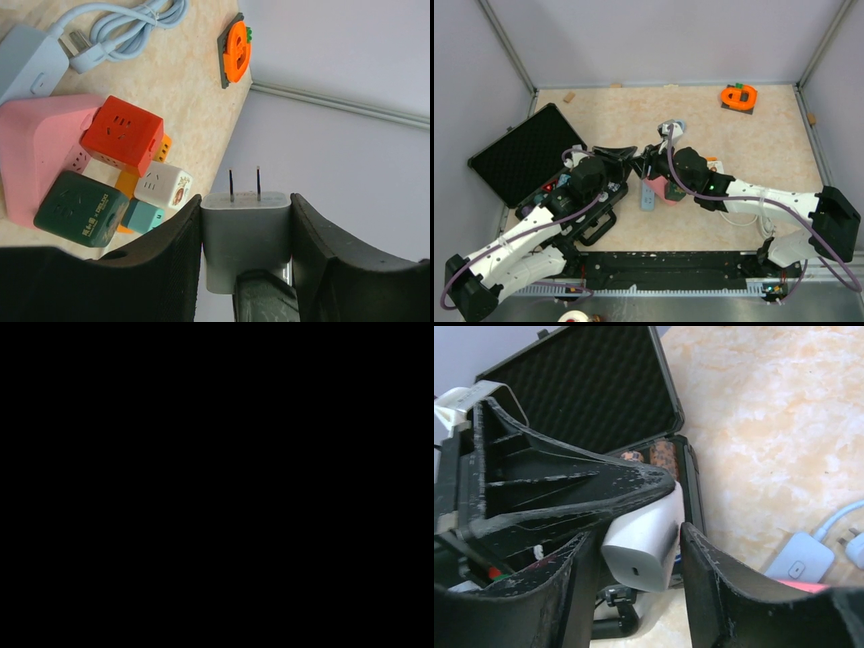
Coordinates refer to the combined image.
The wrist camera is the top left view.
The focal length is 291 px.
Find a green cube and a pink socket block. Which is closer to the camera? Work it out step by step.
Green cube: at (80, 209), depth ≈ 25.9 cm
Pink socket block: at (33, 148), depth ≈ 21.5 cm
Comparison: 21.5 < 25.9
Answer: pink socket block
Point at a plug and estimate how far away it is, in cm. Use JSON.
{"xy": [246, 228], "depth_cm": 12.4}
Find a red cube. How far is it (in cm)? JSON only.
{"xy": [122, 133], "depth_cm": 28.7}
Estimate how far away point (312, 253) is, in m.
0.094
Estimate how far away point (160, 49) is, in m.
0.430
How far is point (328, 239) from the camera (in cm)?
8.7
